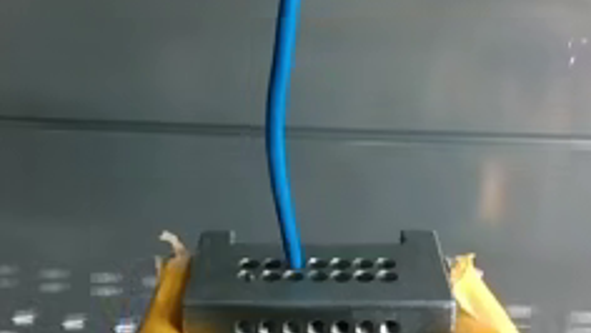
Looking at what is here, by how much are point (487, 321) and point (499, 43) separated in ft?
0.414

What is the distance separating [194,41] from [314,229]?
0.072m

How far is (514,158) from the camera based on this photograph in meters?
0.226

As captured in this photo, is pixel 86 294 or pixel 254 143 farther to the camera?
pixel 86 294

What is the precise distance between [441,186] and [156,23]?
106 millimetres

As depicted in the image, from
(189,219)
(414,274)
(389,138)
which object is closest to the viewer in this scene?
(414,274)

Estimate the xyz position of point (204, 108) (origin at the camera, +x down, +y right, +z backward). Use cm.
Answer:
(-1.9, -3.0, -24.7)

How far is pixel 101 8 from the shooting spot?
0.251 m

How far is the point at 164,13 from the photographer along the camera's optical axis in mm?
246

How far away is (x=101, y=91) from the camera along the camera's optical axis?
10.04 inches

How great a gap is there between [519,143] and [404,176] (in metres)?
0.036

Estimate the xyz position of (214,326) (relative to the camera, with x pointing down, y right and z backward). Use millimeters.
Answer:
(24, -12, -112)

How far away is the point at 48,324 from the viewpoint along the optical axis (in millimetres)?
272

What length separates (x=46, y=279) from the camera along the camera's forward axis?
10.64 inches

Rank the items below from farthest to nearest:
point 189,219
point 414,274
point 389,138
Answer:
1. point 189,219
2. point 389,138
3. point 414,274

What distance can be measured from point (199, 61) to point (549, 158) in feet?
0.372

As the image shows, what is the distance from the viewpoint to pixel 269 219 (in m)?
0.247

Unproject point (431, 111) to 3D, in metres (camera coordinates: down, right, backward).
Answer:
(-0.017, 0.042, -0.229)

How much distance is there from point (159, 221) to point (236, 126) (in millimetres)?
43

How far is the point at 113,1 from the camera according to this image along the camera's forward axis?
0.818 feet

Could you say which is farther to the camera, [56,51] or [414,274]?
[56,51]

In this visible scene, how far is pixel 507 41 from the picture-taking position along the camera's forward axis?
221mm

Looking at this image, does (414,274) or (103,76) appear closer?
(414,274)
